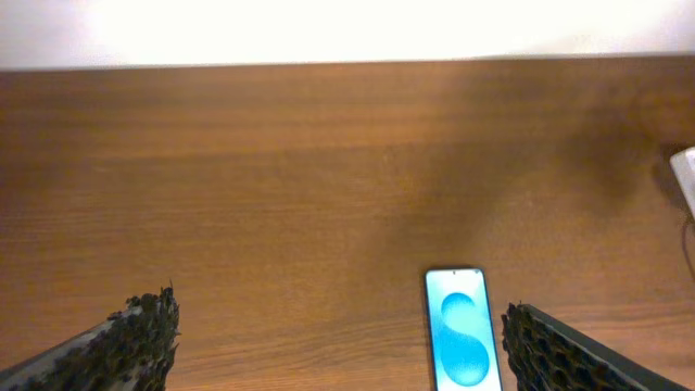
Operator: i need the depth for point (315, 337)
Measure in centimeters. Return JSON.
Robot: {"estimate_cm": 40.6}
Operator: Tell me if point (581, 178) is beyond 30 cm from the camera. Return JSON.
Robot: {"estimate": true}
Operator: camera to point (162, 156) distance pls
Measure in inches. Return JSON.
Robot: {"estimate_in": 18.5}
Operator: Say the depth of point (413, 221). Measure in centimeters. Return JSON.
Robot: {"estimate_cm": 46.4}
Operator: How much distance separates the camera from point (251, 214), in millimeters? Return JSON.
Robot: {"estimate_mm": 451}
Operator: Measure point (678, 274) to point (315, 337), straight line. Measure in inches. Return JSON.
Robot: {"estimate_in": 19.0}
